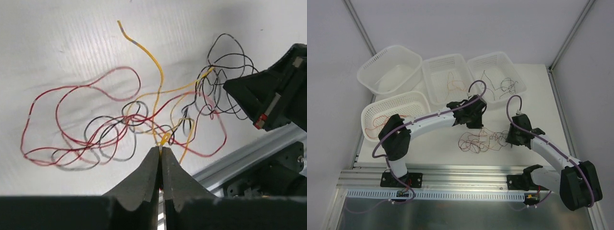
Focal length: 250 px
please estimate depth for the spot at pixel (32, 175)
Approximately 29.0 centimeters
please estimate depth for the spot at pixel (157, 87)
Approximately 32.4 centimeters
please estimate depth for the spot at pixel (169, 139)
Approximately 35.3 centimeters
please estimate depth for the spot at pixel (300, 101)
Approximately 25.5 centimeters
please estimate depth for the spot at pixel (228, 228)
Approximately 2.9 centimeters
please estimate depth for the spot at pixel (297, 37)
Approximately 38.7 centimeters
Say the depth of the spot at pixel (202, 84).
Approximately 34.8 centimeters
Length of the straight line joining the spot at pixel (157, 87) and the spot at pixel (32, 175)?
Approximately 18.5 centimeters
